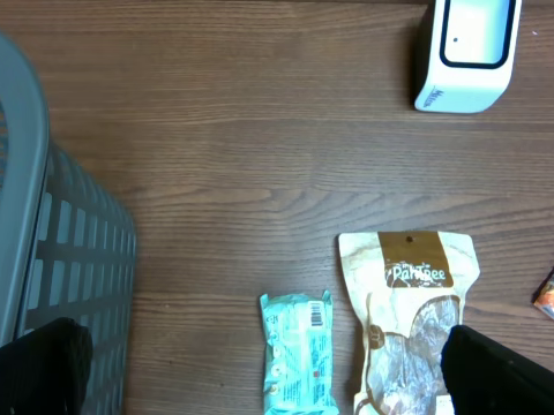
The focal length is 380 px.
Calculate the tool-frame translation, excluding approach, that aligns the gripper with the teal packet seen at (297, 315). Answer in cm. 3.5 centimeters right / 20.2 centimeters down
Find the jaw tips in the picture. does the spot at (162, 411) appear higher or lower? Lower
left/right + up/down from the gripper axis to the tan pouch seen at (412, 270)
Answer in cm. 15.5 centimeters right / 15.7 centimeters down
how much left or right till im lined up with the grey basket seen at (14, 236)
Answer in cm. 8.7 centimeters left
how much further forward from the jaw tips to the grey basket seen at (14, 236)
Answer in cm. Roughly 4.2 centimeters
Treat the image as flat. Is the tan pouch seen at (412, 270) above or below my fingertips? Above
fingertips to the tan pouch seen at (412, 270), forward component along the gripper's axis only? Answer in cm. Roughly 25.2 centimeters
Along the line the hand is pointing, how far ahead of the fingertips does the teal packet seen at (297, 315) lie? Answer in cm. Roughly 23.5 centimeters
